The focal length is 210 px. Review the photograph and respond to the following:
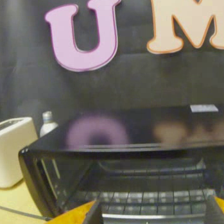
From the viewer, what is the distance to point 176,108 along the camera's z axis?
0.371m

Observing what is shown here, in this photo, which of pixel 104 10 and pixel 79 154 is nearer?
pixel 79 154

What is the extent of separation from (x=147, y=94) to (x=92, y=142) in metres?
0.486

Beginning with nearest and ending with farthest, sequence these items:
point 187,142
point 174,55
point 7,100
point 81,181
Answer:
point 187,142 → point 81,181 → point 174,55 → point 7,100

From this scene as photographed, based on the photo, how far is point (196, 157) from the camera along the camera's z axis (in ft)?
0.629

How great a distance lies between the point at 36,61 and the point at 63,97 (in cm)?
20.3

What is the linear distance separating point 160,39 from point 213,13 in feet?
0.677

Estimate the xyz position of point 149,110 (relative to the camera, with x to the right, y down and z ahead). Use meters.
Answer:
(0.068, -0.004, 0.382)

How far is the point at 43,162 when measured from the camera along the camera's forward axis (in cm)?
24.6

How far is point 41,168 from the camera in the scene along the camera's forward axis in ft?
0.792

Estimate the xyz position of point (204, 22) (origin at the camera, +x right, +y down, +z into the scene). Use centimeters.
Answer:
(28.2, -34.1, 57.4)

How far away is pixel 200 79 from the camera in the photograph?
63.4 centimetres

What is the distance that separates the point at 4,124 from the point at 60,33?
0.419 m

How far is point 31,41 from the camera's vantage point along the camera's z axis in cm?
75.8

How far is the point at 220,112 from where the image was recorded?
31.1cm

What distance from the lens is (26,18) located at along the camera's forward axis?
0.739 meters

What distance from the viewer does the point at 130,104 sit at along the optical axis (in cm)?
72.6

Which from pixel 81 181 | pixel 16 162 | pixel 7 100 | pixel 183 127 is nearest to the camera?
pixel 183 127

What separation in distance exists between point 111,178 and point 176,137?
0.206 metres

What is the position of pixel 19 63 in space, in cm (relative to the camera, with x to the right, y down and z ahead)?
(-39.4, -22.7, 79.5)

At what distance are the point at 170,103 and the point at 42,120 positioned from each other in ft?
1.668

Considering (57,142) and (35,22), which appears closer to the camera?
(57,142)

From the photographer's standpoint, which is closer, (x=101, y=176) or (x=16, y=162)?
(x=101, y=176)
